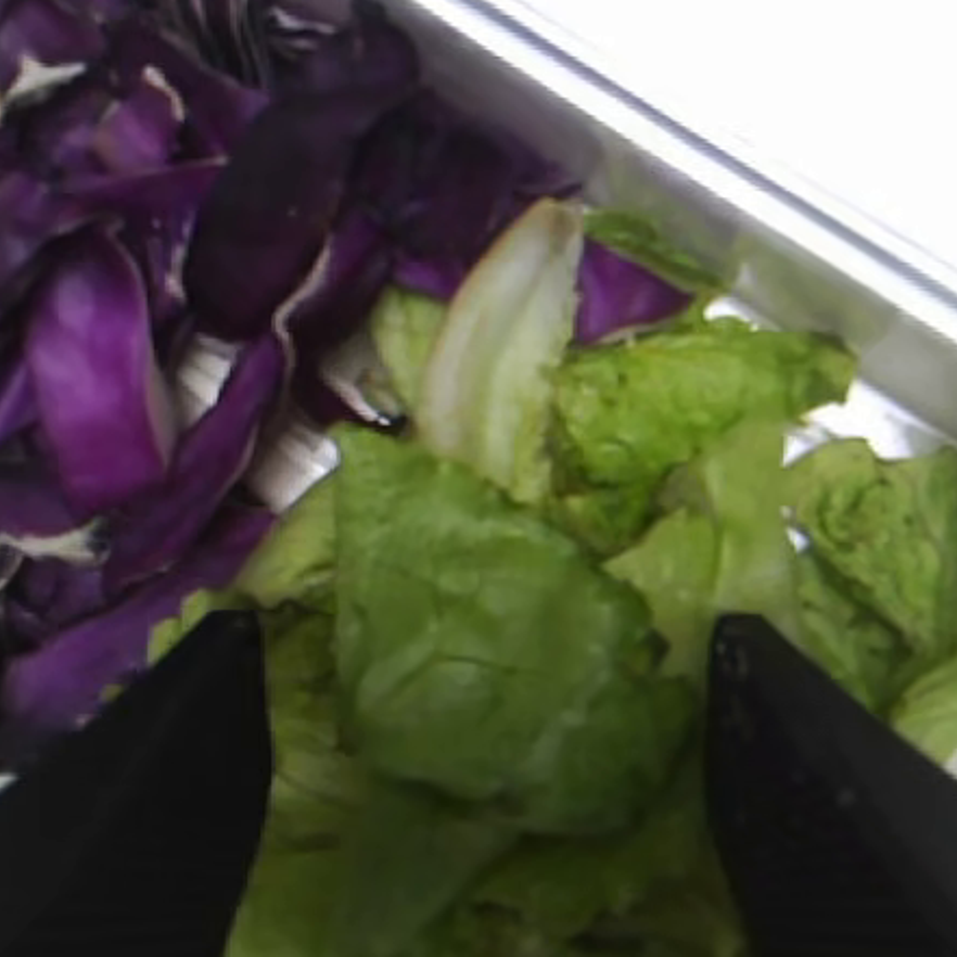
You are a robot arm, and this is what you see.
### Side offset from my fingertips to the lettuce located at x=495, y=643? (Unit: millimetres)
right: 1 millimetre

